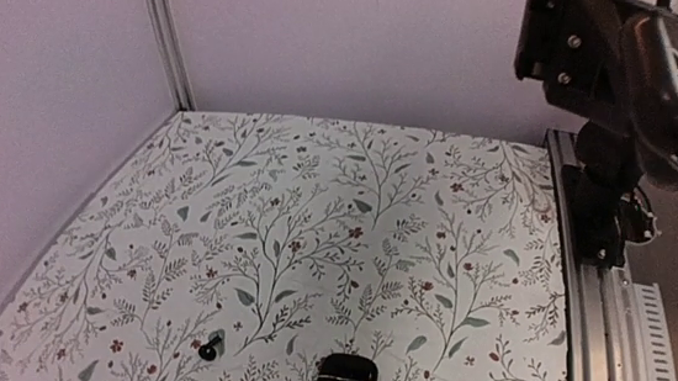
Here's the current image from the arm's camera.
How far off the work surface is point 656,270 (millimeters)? It's 0 millimeters up.
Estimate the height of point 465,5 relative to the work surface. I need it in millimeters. It's 203 millimeters up.
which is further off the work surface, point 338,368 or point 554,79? Point 554,79 is higher.
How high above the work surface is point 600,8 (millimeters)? Its height is 324 millimeters.
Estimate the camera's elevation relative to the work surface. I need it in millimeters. The camera is at 363 millimeters.
